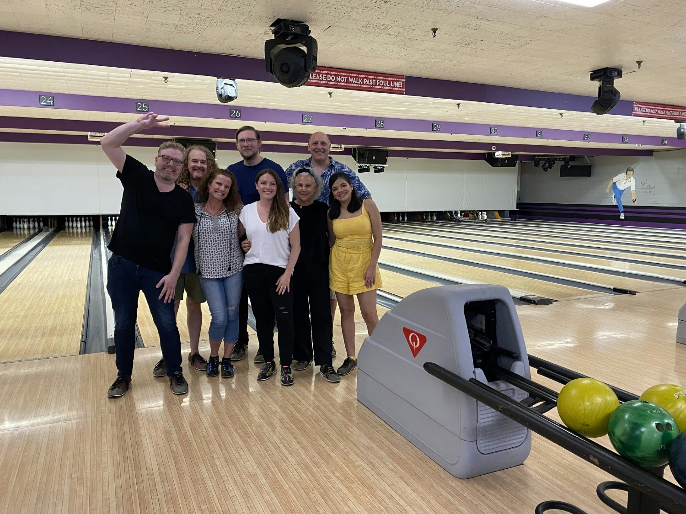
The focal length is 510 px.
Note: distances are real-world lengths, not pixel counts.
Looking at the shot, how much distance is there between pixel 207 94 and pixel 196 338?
4.95 m

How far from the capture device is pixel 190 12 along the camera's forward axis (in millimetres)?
3461

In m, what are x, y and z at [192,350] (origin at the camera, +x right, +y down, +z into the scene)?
(-0.87, 0.54, 2.92)

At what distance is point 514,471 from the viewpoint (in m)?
1.82

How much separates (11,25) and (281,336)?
3.14 metres

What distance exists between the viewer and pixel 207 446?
1.98m

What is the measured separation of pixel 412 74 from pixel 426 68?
0.81 ft

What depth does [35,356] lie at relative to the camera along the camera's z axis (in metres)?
3.14

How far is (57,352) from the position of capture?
3248 millimetres

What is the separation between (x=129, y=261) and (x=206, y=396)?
74cm

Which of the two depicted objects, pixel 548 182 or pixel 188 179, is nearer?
pixel 188 179

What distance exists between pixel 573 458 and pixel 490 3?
2.84 m

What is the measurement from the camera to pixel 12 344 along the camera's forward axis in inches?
133

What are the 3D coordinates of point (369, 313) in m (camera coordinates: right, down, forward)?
(0.15, 0.31, 2.82)

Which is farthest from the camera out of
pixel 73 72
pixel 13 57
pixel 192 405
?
pixel 73 72

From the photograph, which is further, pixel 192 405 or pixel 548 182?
pixel 548 182

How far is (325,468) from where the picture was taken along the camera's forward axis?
71.9 inches

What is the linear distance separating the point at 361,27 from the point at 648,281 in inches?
174

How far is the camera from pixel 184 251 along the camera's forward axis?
2.46 m

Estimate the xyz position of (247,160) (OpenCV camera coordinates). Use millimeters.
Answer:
(-535, -541, 2842)

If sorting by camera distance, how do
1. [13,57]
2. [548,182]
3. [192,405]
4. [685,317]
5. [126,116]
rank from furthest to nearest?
1. [548,182]
2. [126,116]
3. [13,57]
4. [685,317]
5. [192,405]

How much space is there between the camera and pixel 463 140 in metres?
12.5
